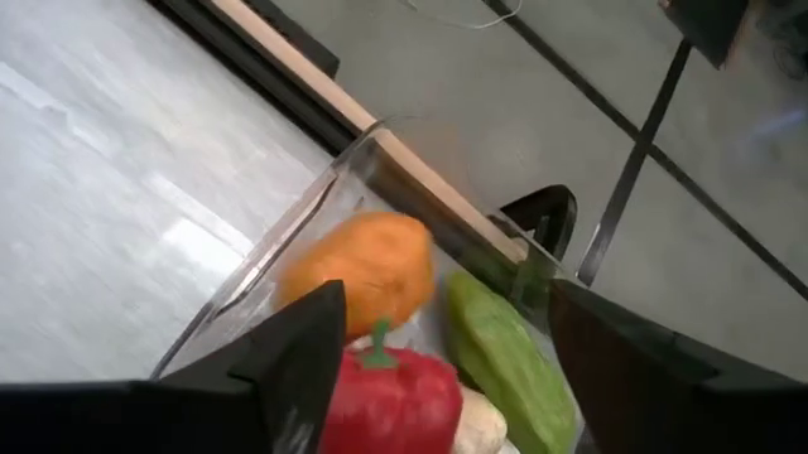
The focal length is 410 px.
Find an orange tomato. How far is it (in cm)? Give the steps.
Pixel: (360, 276)
Opposite edges: (325, 233), (393, 327)
Size in the image = sqrt((393 - 325)^2 + (327 - 233)^2) = 116 px
True size: about 6.1 cm
Depth = focal length * true size / size in the image = 410 * 6.1 / 116 = 21.6 cm
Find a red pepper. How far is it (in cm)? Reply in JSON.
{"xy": [393, 402], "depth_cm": 16.6}
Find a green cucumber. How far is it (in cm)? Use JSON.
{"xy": [499, 360], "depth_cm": 23.4}
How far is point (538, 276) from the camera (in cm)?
26.6
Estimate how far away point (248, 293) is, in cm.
23.8
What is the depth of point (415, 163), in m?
0.281
